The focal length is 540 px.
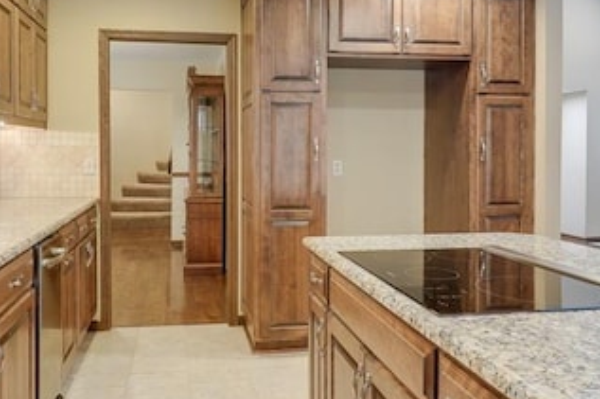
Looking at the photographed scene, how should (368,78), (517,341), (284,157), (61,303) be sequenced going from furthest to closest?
(368,78) → (284,157) → (61,303) → (517,341)

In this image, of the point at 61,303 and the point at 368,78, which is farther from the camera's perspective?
the point at 368,78

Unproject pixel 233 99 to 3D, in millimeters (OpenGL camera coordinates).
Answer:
(-504, 761, -3961)

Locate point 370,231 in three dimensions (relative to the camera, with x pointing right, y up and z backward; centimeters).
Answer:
(50, -22, -409)

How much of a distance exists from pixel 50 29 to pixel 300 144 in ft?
6.26

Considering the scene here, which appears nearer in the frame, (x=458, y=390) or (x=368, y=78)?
(x=458, y=390)

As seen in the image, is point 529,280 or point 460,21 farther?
point 460,21

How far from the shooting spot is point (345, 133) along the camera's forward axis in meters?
3.96

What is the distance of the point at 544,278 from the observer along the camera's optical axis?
1.62 metres

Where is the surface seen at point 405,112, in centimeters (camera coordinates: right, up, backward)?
(77, 66, -405)

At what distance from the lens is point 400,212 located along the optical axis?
411 centimetres

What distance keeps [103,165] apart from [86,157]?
0.13 metres

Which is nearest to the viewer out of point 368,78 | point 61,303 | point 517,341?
point 517,341

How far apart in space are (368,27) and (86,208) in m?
2.07

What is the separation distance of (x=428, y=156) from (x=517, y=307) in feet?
9.36

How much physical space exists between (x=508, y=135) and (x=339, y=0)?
4.65ft

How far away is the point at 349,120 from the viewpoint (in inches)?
156

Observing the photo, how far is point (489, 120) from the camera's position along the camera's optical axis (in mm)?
3612

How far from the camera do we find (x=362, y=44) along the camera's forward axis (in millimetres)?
3380

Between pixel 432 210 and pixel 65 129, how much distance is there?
8.81 ft

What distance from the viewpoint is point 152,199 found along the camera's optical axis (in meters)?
8.84

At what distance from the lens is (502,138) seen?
3.65 m

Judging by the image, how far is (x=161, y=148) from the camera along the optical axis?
9.78 metres
